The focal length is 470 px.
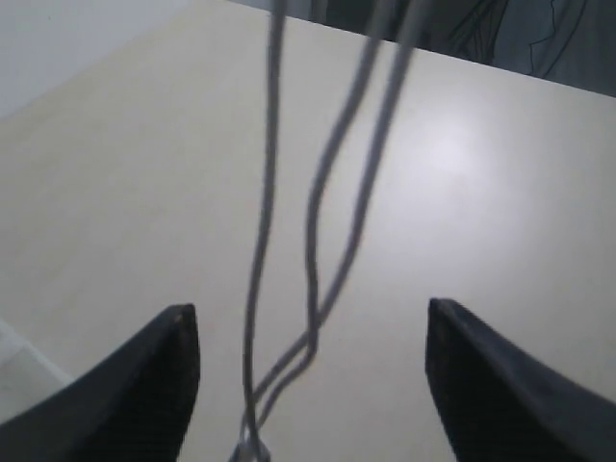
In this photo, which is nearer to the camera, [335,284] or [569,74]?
[335,284]

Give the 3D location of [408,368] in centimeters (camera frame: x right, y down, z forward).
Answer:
(7.7, 12.0, 35.9)

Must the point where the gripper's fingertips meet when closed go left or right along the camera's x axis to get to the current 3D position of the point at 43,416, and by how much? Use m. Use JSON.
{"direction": "left", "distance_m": 0.040}

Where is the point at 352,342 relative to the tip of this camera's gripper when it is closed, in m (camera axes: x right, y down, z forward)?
(0.035, 0.072, 0.251)

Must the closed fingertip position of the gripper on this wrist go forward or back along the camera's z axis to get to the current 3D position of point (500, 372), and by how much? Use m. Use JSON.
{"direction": "back", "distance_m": 0.038}

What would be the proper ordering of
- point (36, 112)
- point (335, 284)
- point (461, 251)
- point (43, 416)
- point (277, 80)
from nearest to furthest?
1. point (43, 416)
2. point (335, 284)
3. point (461, 251)
4. point (36, 112)
5. point (277, 80)

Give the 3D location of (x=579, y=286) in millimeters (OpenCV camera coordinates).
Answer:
(246, 69, 430)

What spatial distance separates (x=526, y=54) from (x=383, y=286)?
1383mm

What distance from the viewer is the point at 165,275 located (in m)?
0.40

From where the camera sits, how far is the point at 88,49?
632mm

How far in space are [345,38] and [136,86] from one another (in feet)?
1.12

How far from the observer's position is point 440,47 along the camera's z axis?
2460 mm

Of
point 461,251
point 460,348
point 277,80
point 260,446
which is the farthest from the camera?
point 277,80

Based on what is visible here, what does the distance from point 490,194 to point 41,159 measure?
1.561 ft

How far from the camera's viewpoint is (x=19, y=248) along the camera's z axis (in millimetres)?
413

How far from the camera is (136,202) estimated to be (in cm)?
46.3

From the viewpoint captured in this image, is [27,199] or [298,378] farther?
[27,199]

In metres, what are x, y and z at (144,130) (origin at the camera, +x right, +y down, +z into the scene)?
(-0.186, -0.091, 0.549)

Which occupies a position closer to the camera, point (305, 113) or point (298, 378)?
point (298, 378)

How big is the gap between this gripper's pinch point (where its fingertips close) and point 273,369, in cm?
23.9

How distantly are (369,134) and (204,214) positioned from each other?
23.1 centimetres

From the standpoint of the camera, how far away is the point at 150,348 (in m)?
0.09

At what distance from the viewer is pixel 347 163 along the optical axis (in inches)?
21.02

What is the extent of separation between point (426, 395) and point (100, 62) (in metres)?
0.58

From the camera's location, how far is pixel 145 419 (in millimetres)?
85

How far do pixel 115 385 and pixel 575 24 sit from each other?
5.415ft

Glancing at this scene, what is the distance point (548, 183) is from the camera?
0.54 m
